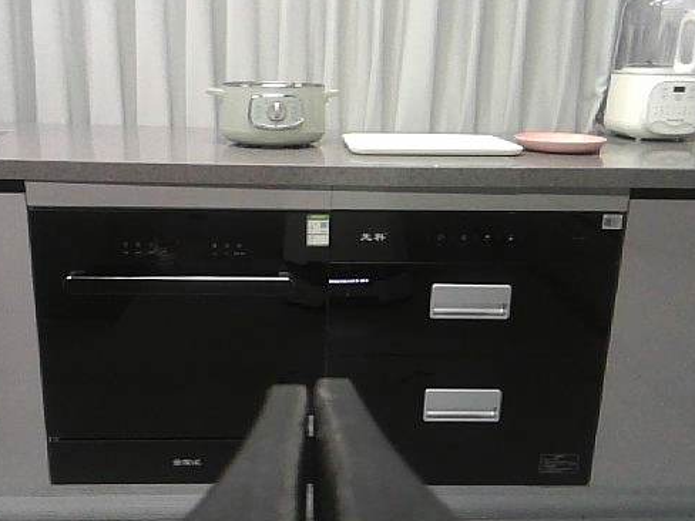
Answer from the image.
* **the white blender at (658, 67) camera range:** 6.1 feet
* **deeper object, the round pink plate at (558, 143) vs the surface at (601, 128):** the surface at (601, 128)
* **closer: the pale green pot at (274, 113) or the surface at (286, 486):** the surface at (286, 486)
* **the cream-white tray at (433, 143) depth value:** 5.4 feet
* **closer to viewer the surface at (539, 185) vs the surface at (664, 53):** the surface at (539, 185)
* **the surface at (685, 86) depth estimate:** 5.9 feet
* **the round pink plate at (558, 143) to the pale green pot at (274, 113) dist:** 2.0 feet
